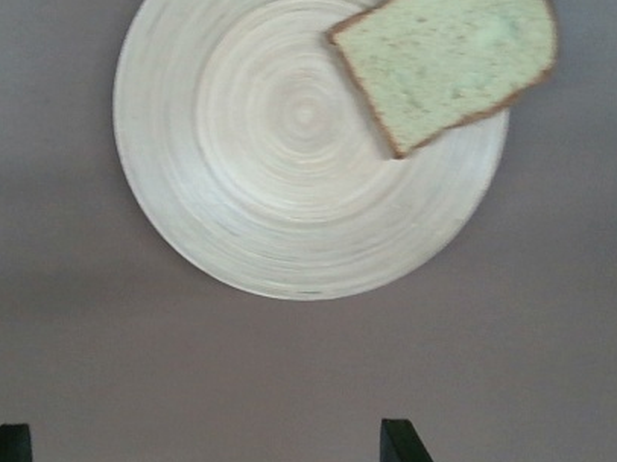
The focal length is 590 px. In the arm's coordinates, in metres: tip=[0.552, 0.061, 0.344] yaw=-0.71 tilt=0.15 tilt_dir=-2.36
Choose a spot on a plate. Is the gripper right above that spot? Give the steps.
Plate: pixel (260, 166)
Where the gripper would land: (238, 187)
Gap right in the picture ≈ 0.018 m
Gap up in the picture ≈ 0.017 m
Picture right, in the arm's axes = (cos(yaw), sin(yaw)) = (cos(-0.71), sin(-0.71)) = (0.758, -0.652)
Picture up, in the arm's axes = (-sin(yaw), cos(yaw)) = (0.652, 0.758)
Move = gap right × picture right + gap up × picture up = 0.018 × (0.758, -0.652) + 0.017 × (0.652, 0.758) = (0.025, 0.001) m
Target = tip + move = (0.552, 0.061) + (0.025, 0.001) = (0.577, 0.062) m
Distance to move = √(0.025² + 0.001²) = 0.025 m
Lined up (within 0.02 m)? 0.025 ≥ 0.02, so no
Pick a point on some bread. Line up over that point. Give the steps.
Bread: pixel (452, 47)
Where the gripper would land: (238, 187)
Gap right in the picture ≈ 0.159 m
Gap up in the picture ≈ 0.109 m
Picture right, in the arm's axes = (cos(yaw), sin(yaw)) = (cos(-0.71), sin(-0.71)) = (0.758, -0.652)
Picture up, in the arm's axes = (-sin(yaw), cos(yaw)) = (0.652, 0.758)
Move = gap right × picture right + gap up × picture up = 0.159 × (0.758, -0.652) + 0.109 × (0.652, 0.758) = (0.192, -0.021) m
Target = tip + move = (0.552, 0.061) + (0.192, -0.021) = (0.744, 0.040) m
Distance to move = √(0.192² + (-0.021)²) = 0.193 m
Lined up before moving (within 0.02 m)? 0.193 ≥ 0.02, so no
